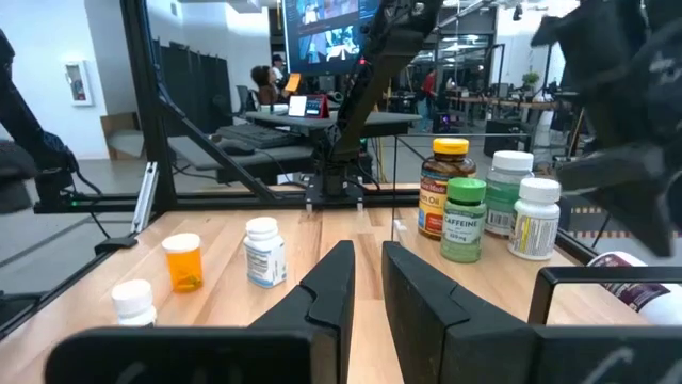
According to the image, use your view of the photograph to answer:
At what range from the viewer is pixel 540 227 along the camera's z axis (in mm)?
409

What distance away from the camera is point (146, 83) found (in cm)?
66.7

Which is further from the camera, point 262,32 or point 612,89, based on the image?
point 262,32

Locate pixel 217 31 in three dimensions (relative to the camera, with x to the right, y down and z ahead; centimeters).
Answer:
(-173.8, -233.3, 495.6)

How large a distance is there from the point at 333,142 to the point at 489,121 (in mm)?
4679

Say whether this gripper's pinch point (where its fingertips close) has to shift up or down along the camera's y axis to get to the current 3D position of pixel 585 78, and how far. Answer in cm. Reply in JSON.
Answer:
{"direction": "up", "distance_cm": 11.0}

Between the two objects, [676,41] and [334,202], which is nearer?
[676,41]

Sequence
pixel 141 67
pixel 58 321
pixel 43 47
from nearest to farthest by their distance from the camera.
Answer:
1. pixel 58 321
2. pixel 141 67
3. pixel 43 47

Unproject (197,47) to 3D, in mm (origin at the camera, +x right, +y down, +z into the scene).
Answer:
(-2018, -2090, 4926)

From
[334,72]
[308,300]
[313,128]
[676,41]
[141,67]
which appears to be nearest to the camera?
[308,300]

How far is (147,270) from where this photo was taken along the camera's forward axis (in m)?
0.51

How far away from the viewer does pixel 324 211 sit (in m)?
0.73

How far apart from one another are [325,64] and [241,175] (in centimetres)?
72.4

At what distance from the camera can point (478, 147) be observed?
4.95m

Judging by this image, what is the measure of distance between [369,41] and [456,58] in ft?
15.31

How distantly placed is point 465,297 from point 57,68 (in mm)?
5567

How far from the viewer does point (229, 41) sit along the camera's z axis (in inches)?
197.68

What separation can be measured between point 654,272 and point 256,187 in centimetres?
68.2

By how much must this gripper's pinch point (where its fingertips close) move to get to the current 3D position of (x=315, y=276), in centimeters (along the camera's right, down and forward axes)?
(-1.6, 0.0, -3.0)

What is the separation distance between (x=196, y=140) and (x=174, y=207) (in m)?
0.16

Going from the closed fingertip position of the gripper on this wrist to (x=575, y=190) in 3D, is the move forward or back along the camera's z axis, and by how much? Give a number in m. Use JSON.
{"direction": "forward", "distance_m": 0.145}

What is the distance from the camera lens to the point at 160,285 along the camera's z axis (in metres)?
0.47

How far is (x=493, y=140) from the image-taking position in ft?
15.73

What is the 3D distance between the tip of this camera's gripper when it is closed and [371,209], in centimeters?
62.8

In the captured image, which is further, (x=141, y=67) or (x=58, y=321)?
(x=141, y=67)

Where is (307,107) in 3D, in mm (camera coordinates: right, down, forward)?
(-109, -302, 1215)

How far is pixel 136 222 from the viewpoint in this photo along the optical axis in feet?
2.14
